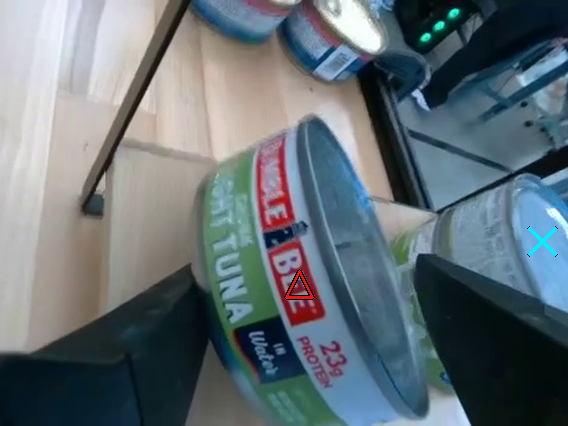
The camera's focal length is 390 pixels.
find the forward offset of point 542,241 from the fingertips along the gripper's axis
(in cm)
4.0
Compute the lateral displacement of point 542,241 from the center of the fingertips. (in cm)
right: 9.4
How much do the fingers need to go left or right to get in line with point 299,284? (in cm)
left: 0.5
